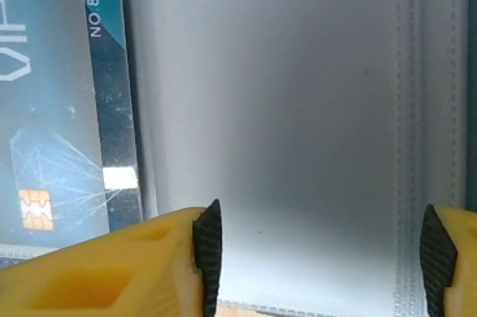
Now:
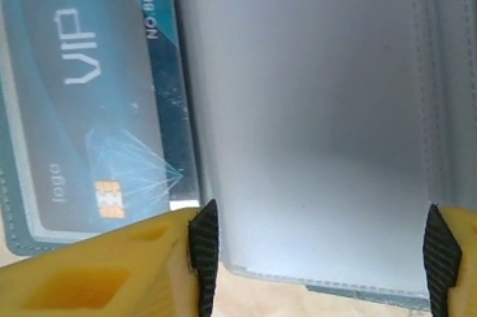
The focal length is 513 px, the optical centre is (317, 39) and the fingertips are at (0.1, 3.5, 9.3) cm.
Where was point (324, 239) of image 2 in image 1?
[283, 265]
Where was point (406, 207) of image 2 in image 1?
[372, 238]
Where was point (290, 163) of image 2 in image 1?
[249, 185]
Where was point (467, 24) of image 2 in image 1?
[453, 56]
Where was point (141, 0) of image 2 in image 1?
out of view
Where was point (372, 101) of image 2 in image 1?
[344, 128]
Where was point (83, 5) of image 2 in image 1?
out of view
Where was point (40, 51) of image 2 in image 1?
out of view
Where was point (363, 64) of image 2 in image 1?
[337, 88]
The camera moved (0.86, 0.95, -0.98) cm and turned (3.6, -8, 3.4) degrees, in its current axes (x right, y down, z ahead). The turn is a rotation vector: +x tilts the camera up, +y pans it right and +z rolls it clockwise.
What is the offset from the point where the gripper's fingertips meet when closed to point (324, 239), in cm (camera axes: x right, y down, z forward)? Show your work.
Match in image 1: (283, 265)
Lens distortion: small
Corrected for the turn = (283, 265) rotated by (-3.6, 8, -3.4) degrees = (370, 305)
Disparity in y = 305 - 239 = 66 px
Pixels from centre = 305 - 39 = 266 px
Depth = (focal length × move down - pixels from centre × move ahead) / disparity = (513 × 0.95 - 266 × (-0.98)) / 66 = (487.35 - (-260.68)) / 66 = 748.03 / 66 = 11.3 cm
Right of the camera = (x - centre x) × depth / focal length = (324 - 317) × 11.3 / 513 = 0.2 cm
Down from the camera = (y - centre y) × depth / focal length = (239 - 39) × 11.3 / 513 = 4.4 cm
From the fingertips = (right, down, depth) - fingertips = (0.2, 4.4, 11.3) - (0.1, 3.5, 9.3) = (0.1, 0.9, 2.0) cm
Between the fingers? maybe
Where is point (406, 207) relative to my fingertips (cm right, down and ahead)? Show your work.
Match in image 1: (372, 238)
Lens distortion: small
Corrected for the turn = (372, 238) rotated by (-3.6, 8, -3.4) degrees = (462, 276)
Disparity in y = 276 - 207 = 69 px
Pixels from centre = 276 - 39 = 237 px
Depth = (focal length × move down - pixels from centre × move ahead) / disparity = (513 × 0.95 - 237 × (-0.98)) / 69 = (487.35 - (-232.26)) / 69 = 719.61 / 69 = 10.4 cm
Right of the camera = (x - centre x) × depth / focal length = (406 - 317) × 10.4 / 513 = 1.8 cm
Down from the camera = (y - centre y) × depth / focal length = (207 - 39) × 10.4 / 513 = 3.4 cm
From the fingertips = (right, down, depth) - fingertips = (1.8, 3.4, 10.4) - (0.1, 3.5, 9.3) = (1.7, -0.1, 1.1) cm
Between the fingers? maybe
